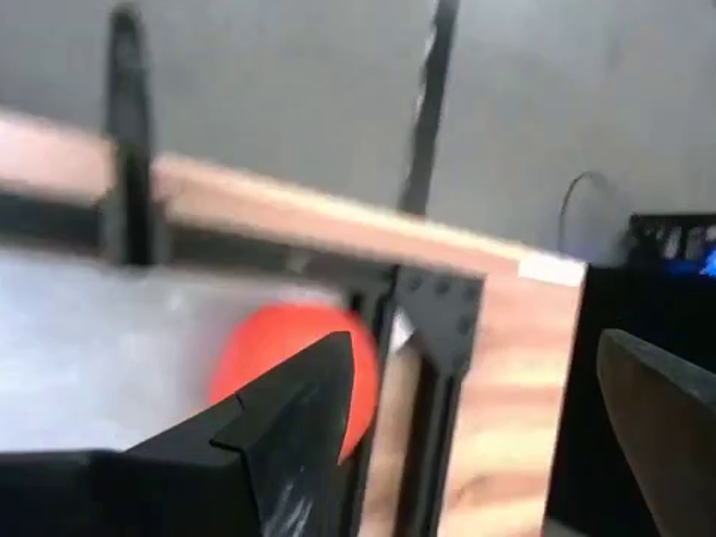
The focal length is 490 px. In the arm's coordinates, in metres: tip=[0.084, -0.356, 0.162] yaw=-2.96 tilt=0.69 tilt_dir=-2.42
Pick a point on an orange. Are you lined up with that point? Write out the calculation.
Orange: at (270, 351)
Going straight down, the gripper lands at: (305, 309)
Offset right in the image: about -0.016 m
Offset up in the image: about -0.015 m
Image right, in the arm's axes = (cos(yaw), sin(yaw)) = (cos(-2.96), sin(-2.96)) = (-0.984, -0.181)
Image up, in the arm's axes = (-sin(yaw), cos(yaw)) = (0.181, -0.984)
Move = offset right * image right + offset up * image up = -0.016 * (-0.984, -0.181) + (-0.015) * (0.181, -0.984) = (0.013, 0.018) m
Target = tip + move = (0.084, -0.356) + (0.013, 0.018) = (0.097, -0.338) m
Distance to move = sqrt(0.013^2 + 0.018^2) = 0.022 m
Lined up (within 0.02 m)? 0.022 >= 0.02, so no
